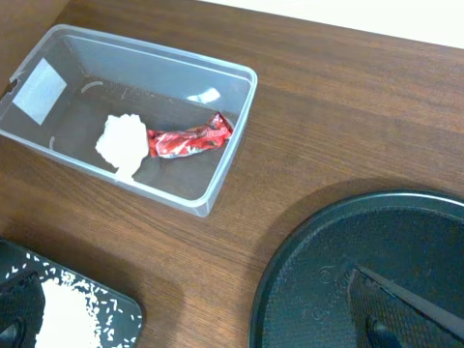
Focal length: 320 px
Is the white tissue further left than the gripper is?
yes
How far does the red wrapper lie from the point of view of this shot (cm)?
That's 43.2 centimetres.
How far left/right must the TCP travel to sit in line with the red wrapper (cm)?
2.6 centimetres left, more or less.
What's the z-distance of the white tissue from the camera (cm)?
It's roughly 44.4 centimetres from the lens.
